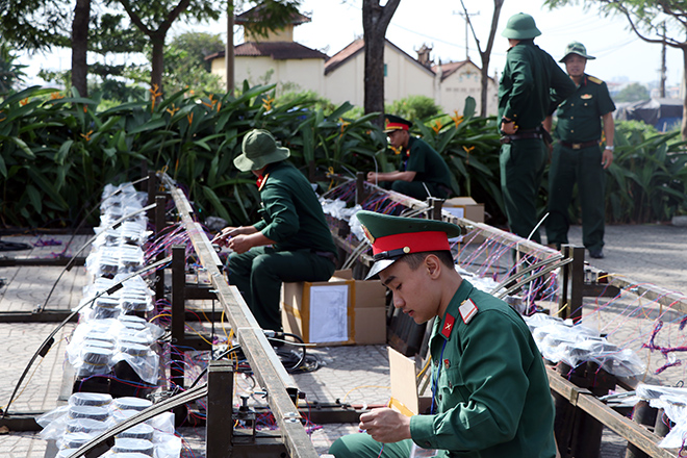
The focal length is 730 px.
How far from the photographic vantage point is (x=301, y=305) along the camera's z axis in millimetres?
4938

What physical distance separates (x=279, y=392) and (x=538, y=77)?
5151mm

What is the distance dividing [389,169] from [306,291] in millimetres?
4781

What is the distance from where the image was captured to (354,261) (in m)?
6.12

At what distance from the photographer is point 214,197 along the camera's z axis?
8750 mm

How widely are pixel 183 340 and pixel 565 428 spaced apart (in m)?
1.82

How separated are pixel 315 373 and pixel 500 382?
280 centimetres

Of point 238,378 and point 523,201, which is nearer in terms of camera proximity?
point 238,378

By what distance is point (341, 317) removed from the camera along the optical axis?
502 cm

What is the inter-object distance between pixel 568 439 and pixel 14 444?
2.48 meters

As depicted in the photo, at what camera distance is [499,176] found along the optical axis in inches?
390

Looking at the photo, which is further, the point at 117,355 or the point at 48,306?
the point at 48,306

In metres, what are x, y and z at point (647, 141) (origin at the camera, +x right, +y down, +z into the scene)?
(4.38, -1.26, 10.56)

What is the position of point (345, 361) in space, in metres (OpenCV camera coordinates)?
(0.01, 0.85, 4.71)

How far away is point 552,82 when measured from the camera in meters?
6.63

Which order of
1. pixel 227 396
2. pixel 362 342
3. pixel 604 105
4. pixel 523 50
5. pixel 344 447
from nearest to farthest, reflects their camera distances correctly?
1. pixel 227 396
2. pixel 344 447
3. pixel 362 342
4. pixel 523 50
5. pixel 604 105

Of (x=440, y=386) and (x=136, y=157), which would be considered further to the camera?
(x=136, y=157)

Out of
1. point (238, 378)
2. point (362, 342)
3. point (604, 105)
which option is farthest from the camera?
point (604, 105)

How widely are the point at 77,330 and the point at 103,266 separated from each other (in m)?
1.06

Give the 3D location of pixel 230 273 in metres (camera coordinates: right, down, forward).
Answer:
(-0.81, 0.32, 5.29)

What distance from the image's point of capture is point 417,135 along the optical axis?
1009cm

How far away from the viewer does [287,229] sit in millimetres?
4777

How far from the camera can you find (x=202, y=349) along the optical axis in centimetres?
373
